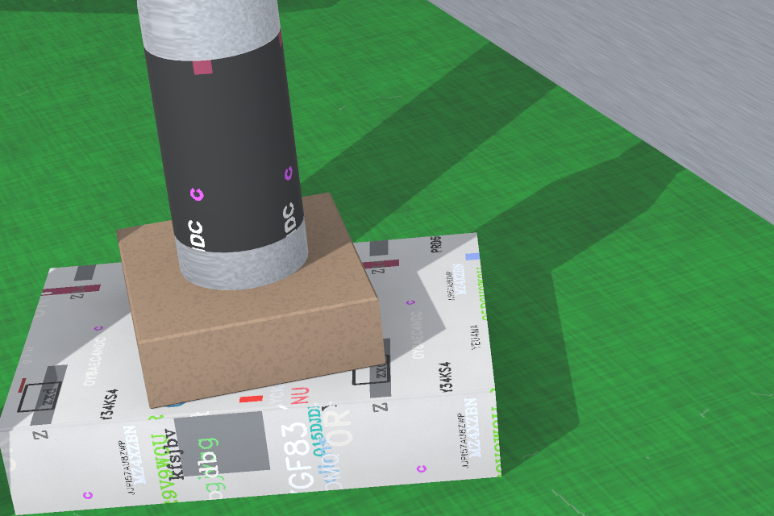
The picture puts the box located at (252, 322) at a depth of sixty-one centimetres.
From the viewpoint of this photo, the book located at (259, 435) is sixty-two centimetres away.
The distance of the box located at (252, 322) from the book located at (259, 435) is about four centimetres.
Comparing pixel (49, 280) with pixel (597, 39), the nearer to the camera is pixel (49, 280).
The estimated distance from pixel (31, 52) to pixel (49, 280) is thirty-six centimetres.
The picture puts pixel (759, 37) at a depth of three hundred three centimetres.
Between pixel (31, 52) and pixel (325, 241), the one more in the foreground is pixel (325, 241).
